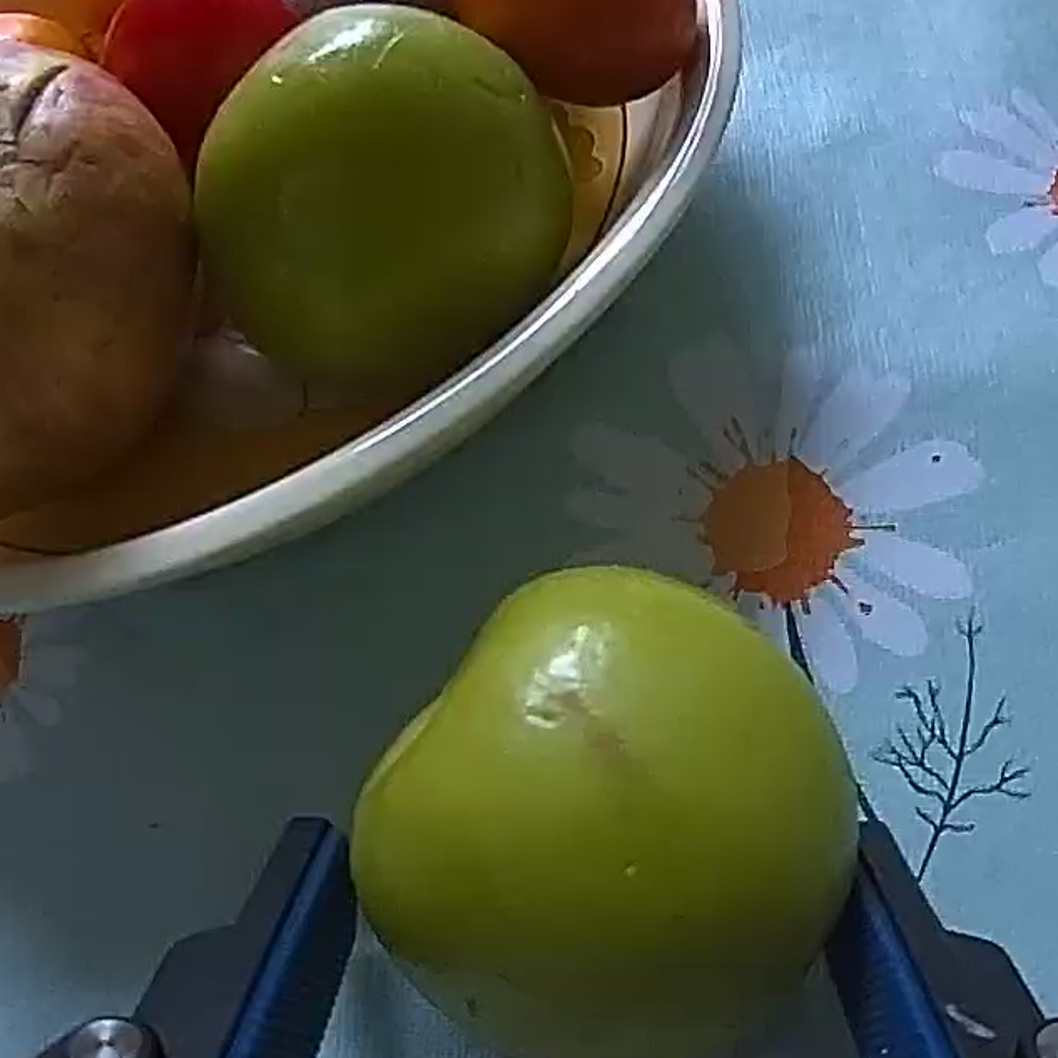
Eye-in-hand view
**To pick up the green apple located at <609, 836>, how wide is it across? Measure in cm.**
roughly 4.5 cm

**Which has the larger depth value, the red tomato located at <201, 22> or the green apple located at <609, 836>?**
the red tomato

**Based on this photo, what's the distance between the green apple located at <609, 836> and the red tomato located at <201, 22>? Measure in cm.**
roughly 13.1 cm

